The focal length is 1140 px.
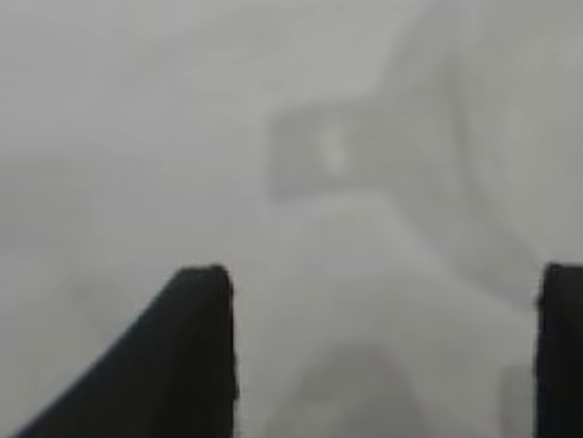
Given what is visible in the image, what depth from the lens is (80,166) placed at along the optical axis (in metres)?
0.174

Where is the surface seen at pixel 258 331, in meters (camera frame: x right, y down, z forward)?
(-0.004, 0.015, 0.156)

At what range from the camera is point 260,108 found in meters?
0.177

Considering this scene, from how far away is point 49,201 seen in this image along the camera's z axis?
172 mm

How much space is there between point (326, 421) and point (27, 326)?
4.3 cm

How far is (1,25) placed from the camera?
19.3cm

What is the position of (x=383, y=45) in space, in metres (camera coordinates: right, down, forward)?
(0.015, -0.028, 0.182)

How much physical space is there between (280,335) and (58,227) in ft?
0.123

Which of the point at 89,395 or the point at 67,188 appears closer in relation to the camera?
the point at 89,395

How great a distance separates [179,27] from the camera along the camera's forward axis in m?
0.189

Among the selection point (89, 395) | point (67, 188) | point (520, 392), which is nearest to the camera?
point (89, 395)

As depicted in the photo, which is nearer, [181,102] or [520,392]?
[520,392]

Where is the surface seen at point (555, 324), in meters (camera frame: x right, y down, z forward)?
(0.026, 0.010, 0.111)

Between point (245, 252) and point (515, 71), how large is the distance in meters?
0.052

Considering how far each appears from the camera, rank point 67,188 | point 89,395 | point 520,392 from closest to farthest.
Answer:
point 89,395
point 520,392
point 67,188

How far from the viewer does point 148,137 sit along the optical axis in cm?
17.6

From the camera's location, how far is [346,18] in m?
0.186

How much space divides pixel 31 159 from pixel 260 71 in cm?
3.7

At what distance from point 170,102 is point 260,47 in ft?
0.057

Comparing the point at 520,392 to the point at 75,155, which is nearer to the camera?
the point at 520,392

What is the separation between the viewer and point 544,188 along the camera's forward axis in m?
0.163

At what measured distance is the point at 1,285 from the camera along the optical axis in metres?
0.164

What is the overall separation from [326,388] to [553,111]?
0.056m
